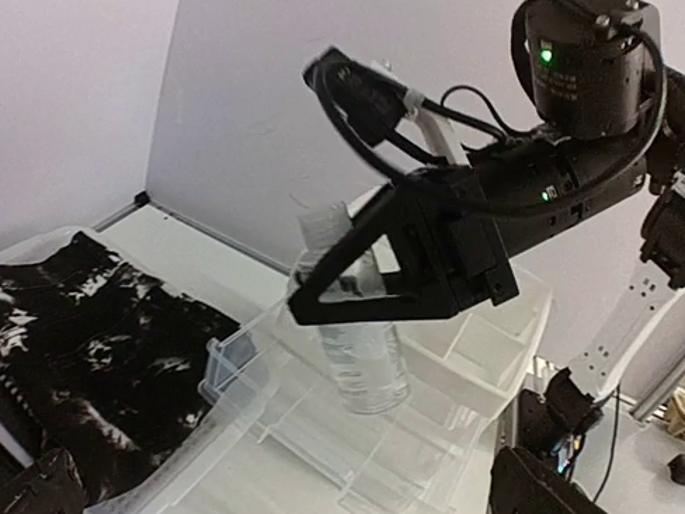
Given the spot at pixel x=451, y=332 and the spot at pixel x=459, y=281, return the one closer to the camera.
spot at pixel x=459, y=281
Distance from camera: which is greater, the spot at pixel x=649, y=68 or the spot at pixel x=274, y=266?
spot at pixel x=274, y=266
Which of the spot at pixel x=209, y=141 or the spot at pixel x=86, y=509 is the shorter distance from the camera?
spot at pixel x=86, y=509
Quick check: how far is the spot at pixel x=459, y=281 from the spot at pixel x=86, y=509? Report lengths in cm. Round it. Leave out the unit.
32
